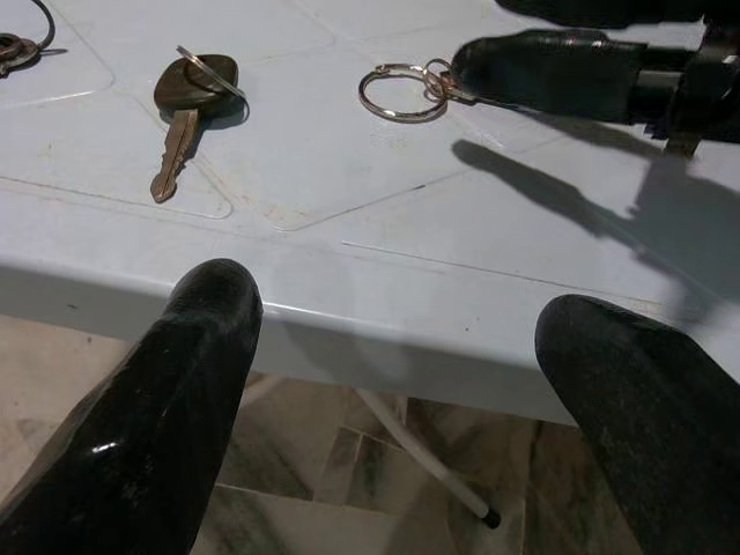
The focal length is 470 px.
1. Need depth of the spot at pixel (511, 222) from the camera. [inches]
The spot at pixel (511, 222) sits about 7.0 in away.
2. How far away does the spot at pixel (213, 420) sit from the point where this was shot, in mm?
About 71 mm from the camera.
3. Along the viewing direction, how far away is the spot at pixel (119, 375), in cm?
Around 6.3 cm.
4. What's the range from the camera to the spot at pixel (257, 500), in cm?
Roughly 79.6 cm.
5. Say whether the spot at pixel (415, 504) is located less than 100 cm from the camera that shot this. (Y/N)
Y
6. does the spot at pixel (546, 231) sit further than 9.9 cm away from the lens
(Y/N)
Y
